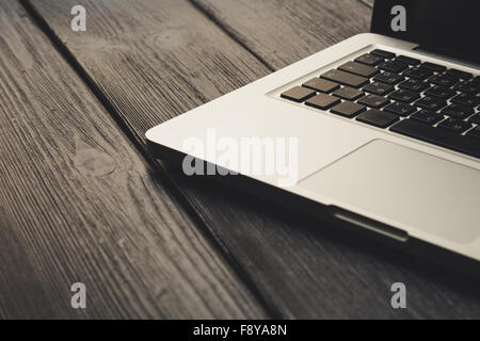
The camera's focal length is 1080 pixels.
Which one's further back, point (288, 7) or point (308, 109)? point (288, 7)
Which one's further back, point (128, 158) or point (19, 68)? point (19, 68)
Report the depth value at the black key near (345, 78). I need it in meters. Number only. 0.53
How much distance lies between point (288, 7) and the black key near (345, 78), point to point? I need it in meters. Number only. 0.16
